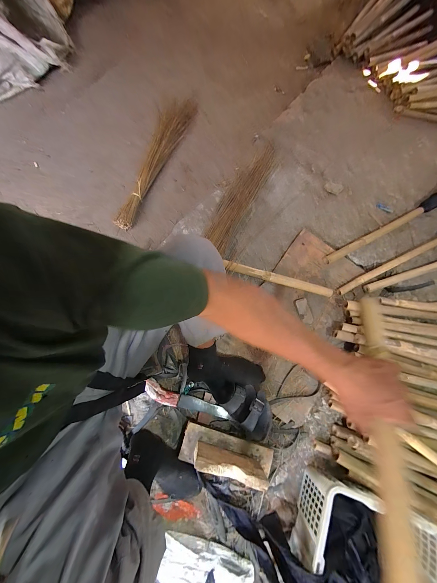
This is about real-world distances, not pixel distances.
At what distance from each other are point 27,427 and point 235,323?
286 millimetres

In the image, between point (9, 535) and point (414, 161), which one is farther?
point (414, 161)

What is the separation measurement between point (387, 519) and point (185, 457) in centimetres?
49.2

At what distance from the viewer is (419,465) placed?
0.574 meters

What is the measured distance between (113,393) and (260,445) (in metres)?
0.467

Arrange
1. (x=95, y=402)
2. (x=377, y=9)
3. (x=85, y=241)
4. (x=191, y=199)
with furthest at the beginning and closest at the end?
(x=377, y=9) → (x=191, y=199) → (x=95, y=402) → (x=85, y=241)

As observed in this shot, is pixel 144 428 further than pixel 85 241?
Yes

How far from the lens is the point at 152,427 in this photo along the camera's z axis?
645 millimetres

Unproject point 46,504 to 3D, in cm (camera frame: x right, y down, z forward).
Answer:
(-24.7, 30.6, 30.3)

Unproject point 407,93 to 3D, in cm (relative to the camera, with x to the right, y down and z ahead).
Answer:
(98.2, -102.6, 109.2)

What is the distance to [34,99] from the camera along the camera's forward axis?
0.918 meters

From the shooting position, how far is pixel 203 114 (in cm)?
101.4

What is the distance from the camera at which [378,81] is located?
47.28 inches

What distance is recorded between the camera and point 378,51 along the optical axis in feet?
4.120

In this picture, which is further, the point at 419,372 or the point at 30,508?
the point at 419,372

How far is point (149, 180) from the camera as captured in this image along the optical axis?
0.952 metres

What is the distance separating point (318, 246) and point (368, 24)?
4.871ft

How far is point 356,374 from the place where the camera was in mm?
307

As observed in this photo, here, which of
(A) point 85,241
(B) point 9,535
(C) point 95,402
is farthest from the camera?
(C) point 95,402

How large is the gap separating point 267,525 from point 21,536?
1.906 feet

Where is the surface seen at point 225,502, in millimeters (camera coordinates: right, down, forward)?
(20, 597, 597)

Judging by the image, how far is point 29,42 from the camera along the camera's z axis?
0.840 m

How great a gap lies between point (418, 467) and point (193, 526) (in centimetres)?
63.6
